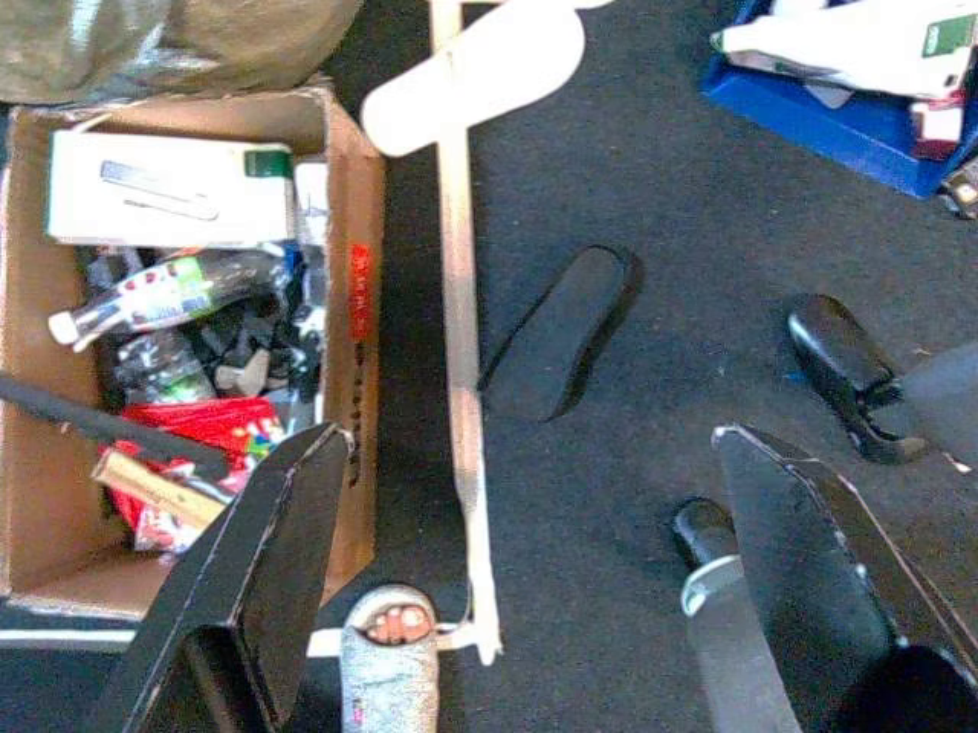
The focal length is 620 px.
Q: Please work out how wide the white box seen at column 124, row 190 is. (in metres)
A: 0.11 m
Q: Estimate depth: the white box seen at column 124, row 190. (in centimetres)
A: 60 cm
